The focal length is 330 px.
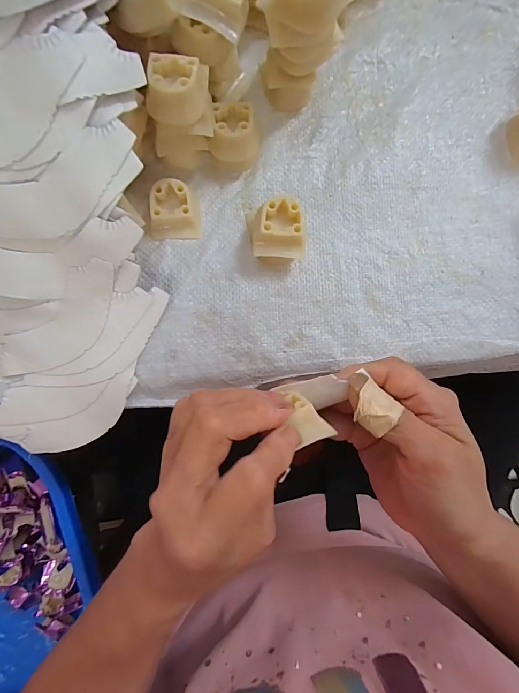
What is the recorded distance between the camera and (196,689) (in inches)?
7.68

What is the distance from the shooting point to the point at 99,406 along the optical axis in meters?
0.248

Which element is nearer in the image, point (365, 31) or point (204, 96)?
point (204, 96)

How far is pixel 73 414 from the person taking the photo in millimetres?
246

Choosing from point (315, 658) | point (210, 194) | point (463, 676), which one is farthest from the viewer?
point (210, 194)

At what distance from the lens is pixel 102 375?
242mm

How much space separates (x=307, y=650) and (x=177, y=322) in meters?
0.231

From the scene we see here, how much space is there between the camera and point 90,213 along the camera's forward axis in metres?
0.196

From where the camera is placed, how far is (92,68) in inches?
7.03

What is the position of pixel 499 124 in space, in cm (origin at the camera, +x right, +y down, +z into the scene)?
(20.4, -18.9, 28.4)

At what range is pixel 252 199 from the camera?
0.268m

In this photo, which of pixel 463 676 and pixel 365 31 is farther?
pixel 365 31

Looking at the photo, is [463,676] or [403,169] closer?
[463,676]

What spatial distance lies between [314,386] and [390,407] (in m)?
0.041

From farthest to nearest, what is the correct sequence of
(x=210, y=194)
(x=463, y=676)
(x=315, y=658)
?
1. (x=210, y=194)
2. (x=315, y=658)
3. (x=463, y=676)

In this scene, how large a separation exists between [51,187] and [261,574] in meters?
0.309

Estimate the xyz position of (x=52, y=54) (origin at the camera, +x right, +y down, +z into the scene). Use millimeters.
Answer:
(-107, -150, 172)

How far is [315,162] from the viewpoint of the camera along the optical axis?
27.3 centimetres

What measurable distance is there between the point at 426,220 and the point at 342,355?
0.133m

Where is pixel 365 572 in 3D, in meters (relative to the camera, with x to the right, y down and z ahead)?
(0.079, 0.168, 0.248)

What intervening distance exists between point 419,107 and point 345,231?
0.125m

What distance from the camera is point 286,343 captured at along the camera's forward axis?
260 mm

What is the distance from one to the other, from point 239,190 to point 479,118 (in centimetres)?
21.5
